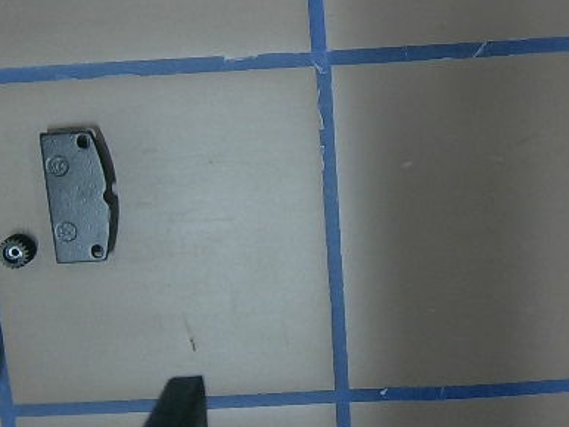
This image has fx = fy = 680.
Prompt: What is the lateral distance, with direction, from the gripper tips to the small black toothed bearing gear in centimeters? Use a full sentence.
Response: The lateral shift required before the jaws line up with the small black toothed bearing gear is 24.5 cm left.

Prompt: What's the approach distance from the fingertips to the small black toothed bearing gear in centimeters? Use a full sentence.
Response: The fingertips would come level with the small black toothed bearing gear after a forward move of 29.8 cm.

